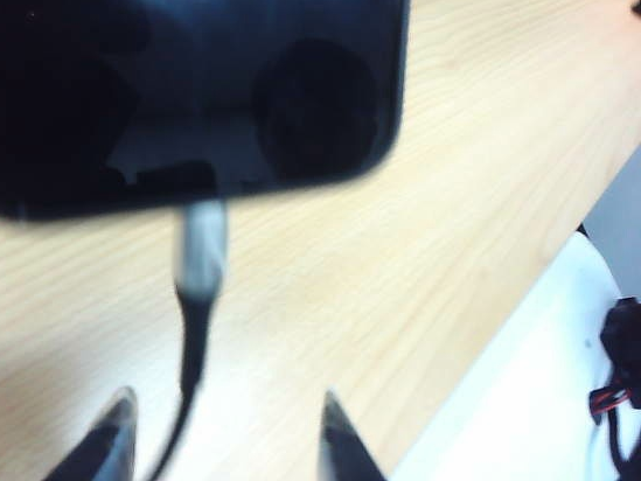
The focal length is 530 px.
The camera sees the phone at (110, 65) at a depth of 8 cm.
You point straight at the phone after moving 2 cm to the left and 6 cm up.
